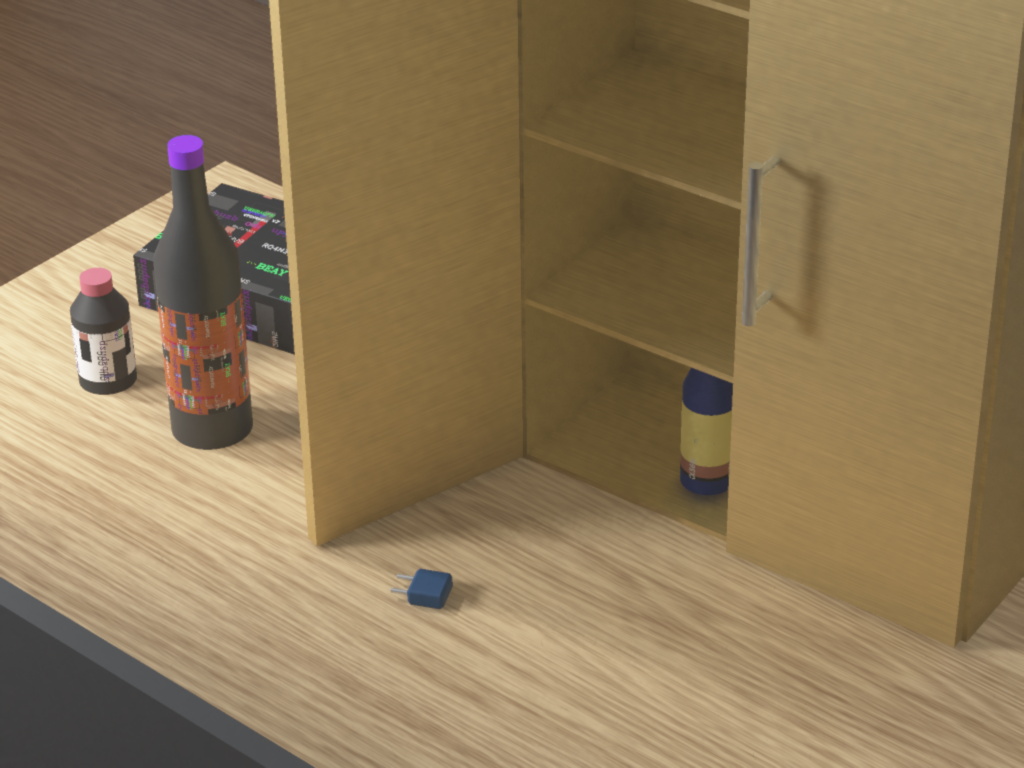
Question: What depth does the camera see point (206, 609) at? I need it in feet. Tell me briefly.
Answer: I'd estimate 7.4 ft.

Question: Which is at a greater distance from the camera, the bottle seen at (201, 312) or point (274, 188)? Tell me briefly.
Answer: The farther one is point (274, 188).

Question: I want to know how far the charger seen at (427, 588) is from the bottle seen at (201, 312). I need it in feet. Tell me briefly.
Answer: I get 1.1 ft.

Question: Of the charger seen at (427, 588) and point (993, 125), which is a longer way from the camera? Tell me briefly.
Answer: That would be the charger seen at (427, 588).

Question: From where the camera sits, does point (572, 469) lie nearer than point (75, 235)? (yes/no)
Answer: yes

